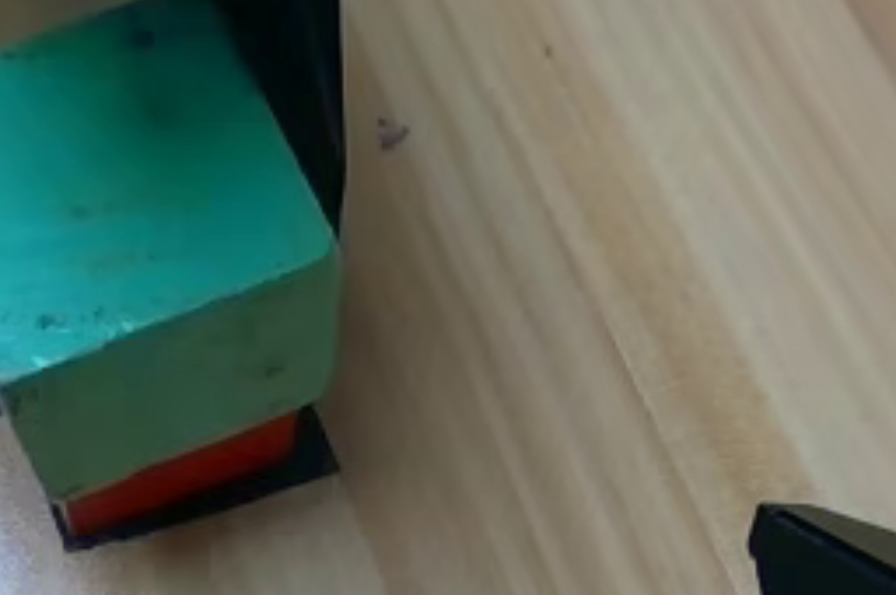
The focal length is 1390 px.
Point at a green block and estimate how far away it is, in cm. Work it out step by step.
Location: (120, 215)
Endpoints: (52, 34), (212, 438)
Size in pixels = sqrt((212 - 52)^2 + (438 - 34)^2) = 435 px
True size ≈ 5.3 cm
Depth = focal length * true size / size in pixels = 1390 * 5.3 / 435 = 16.9 cm
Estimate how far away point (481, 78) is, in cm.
27.1
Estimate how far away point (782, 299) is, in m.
0.26
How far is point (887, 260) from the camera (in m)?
0.26
